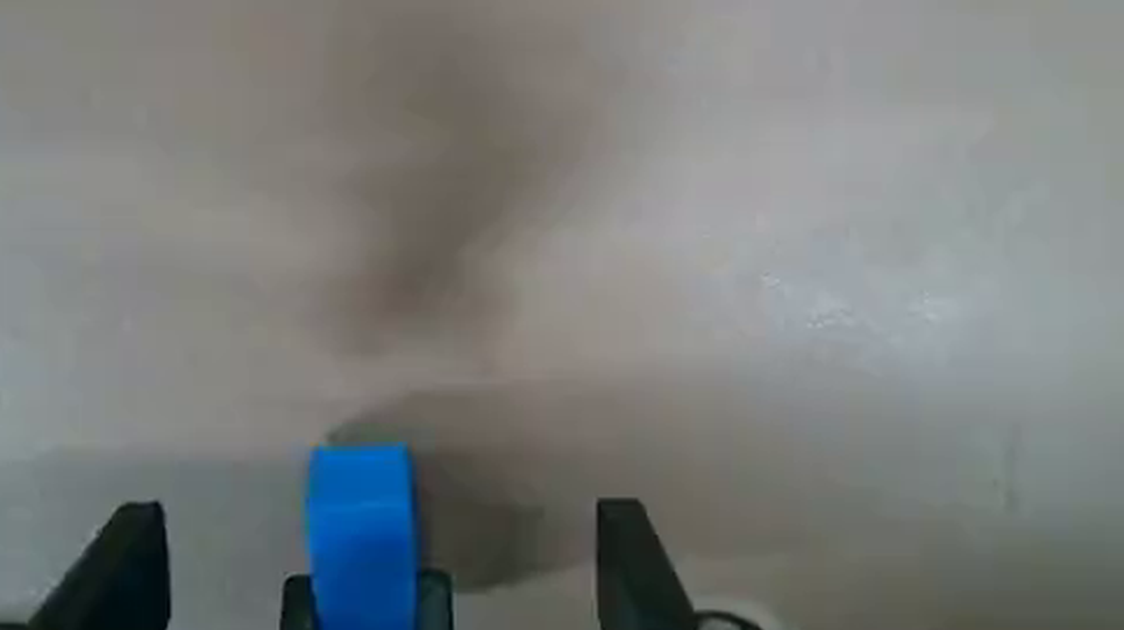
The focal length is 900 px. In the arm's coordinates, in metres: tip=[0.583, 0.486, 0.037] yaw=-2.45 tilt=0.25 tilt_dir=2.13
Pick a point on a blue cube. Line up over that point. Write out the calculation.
Blue cube: at (361, 538)
Where the gripper would land: (388, 519)
Offset right in the image ≈ -0.005 m
Offset up in the image ≈ 0.000 m
Image right, in the arm's axes = (cos(yaw), sin(yaw)) = (cos(-2.45), sin(-2.45)) = (-0.770, -0.638)
Image up, in the arm's axes = (-sin(yaw), cos(yaw)) = (0.638, -0.770)
Move = offset right × image right + offset up × image up = -0.005 × (-0.770, -0.638) + 0.000 × (0.638, -0.770) = (0.004, 0.003) m
Goal = tip + move = (0.583, 0.486) + (0.004, 0.003) = (0.587, 0.489) m
Length of the move = √(0.004² + 0.003²) = 0.005 m
Lined up already (within 0.02 m)? 0.005 < 0.02, so yes
